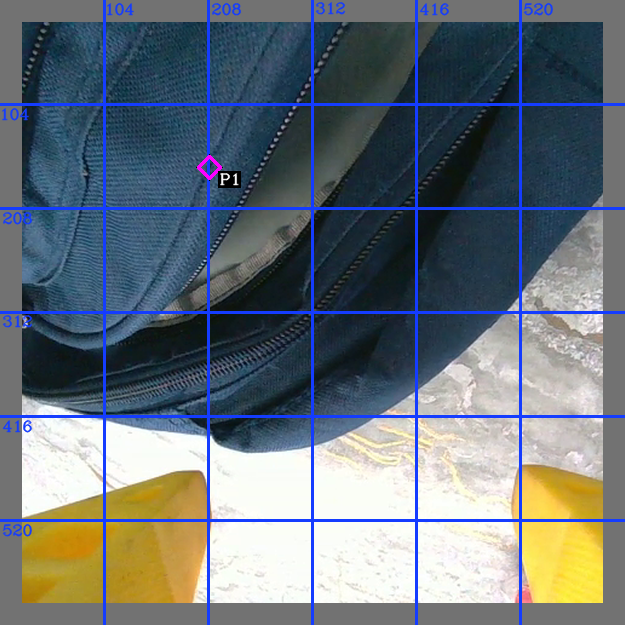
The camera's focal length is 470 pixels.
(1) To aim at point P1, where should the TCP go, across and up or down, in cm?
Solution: Left by 3.4 cm, up by 5.6 cm.
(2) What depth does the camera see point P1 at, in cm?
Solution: 10.8 cm.
